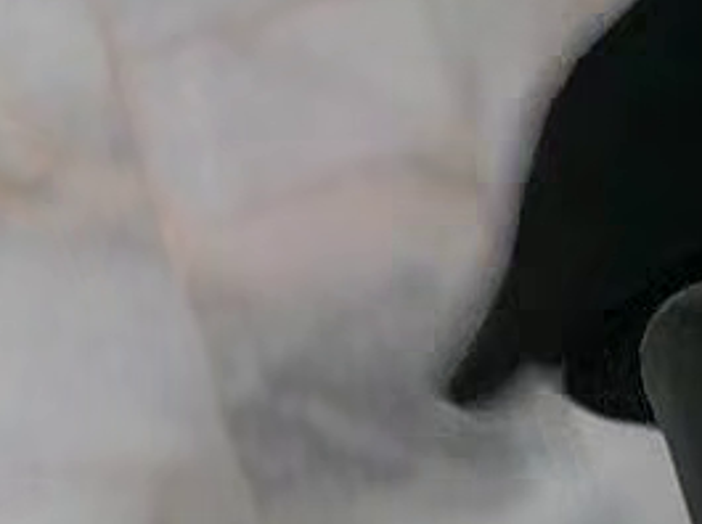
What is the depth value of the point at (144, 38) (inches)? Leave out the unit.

30.5

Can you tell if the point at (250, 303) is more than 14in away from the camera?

Yep

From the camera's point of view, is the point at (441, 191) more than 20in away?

Yep

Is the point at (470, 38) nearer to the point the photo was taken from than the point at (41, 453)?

Nope

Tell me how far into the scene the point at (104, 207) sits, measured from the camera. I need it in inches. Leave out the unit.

28.4

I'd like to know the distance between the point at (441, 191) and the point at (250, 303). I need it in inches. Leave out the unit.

6.6

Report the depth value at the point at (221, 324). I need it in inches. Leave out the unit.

28.2

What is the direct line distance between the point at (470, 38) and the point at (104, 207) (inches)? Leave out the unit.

12.6

